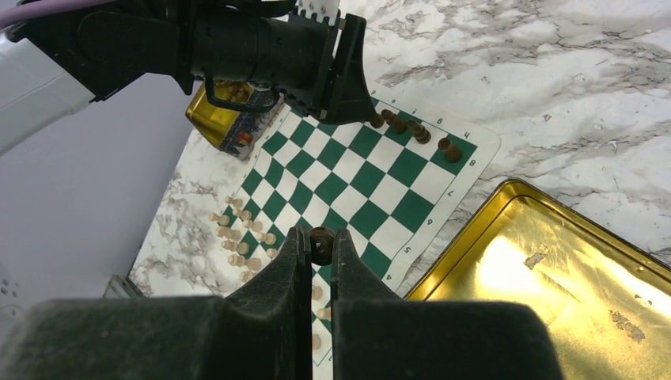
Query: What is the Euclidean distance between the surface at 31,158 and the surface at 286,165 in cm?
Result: 46.4 centimeters
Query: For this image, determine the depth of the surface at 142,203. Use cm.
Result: 73.7 centimeters
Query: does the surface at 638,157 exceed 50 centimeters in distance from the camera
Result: No
